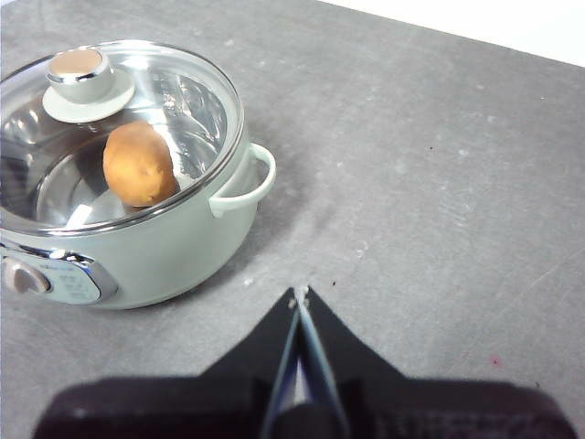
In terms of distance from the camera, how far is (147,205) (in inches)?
15.22

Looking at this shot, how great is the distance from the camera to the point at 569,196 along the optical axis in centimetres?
48.1

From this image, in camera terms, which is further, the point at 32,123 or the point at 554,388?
the point at 32,123

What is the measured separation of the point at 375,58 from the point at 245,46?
0.21 m

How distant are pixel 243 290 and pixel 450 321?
0.20 meters

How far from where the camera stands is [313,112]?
1.882 ft

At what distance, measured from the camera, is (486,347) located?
0.37 metres

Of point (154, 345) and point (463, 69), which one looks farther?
point (463, 69)

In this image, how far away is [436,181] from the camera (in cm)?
49.6

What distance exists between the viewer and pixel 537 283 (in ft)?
1.35

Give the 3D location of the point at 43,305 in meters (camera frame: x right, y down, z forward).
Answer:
(-0.246, 0.084, 0.397)

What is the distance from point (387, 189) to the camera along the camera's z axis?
48.9 cm

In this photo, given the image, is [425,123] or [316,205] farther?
[425,123]

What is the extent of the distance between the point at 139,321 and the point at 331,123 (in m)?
0.34

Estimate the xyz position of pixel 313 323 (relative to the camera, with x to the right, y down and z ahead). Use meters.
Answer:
(0.003, 0.026, 0.102)

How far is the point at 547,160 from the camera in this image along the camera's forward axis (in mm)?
515

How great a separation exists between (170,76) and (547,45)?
0.58 metres

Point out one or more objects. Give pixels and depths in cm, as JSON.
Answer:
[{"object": "lid", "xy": [120, 128], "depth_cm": 39.6}, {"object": "potato", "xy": [140, 164], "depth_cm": 37.2}]
